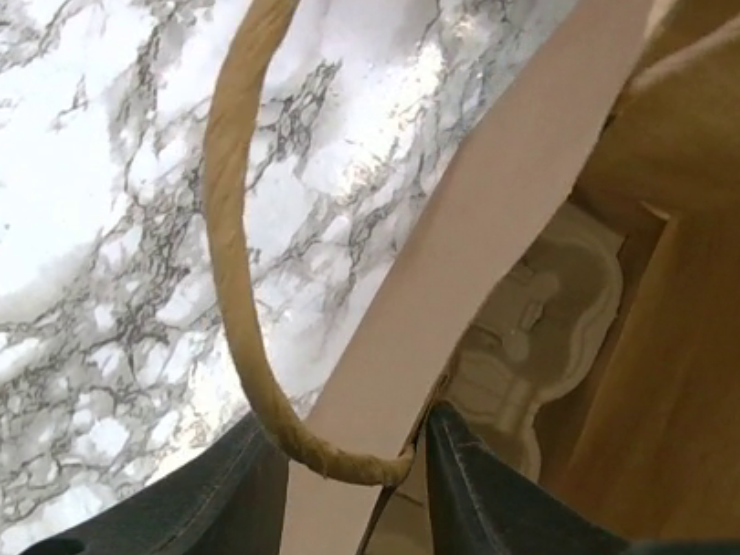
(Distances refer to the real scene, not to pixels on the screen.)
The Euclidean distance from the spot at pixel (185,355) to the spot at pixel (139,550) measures 35.0 cm.
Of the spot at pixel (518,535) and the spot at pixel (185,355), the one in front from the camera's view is the spot at pixel (518,535).
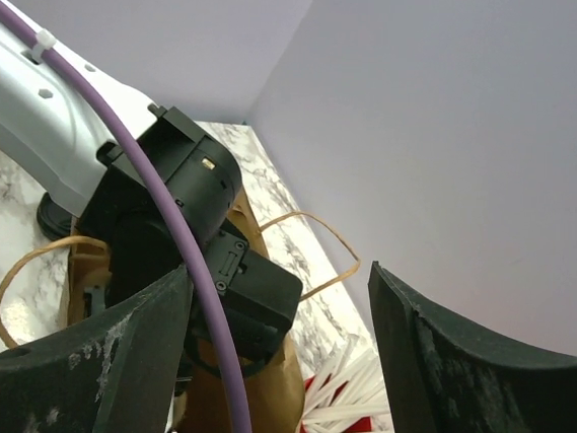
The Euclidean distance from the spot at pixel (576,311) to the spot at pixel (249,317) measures 52.8 cm.
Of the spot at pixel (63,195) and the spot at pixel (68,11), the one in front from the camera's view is the spot at pixel (63,195).
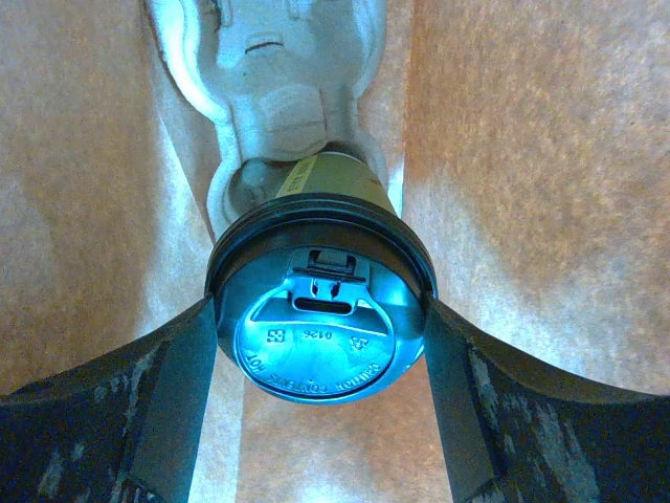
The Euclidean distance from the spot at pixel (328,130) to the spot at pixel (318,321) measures 14.3 cm.
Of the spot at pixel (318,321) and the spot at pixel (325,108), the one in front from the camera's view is the spot at pixel (318,321).
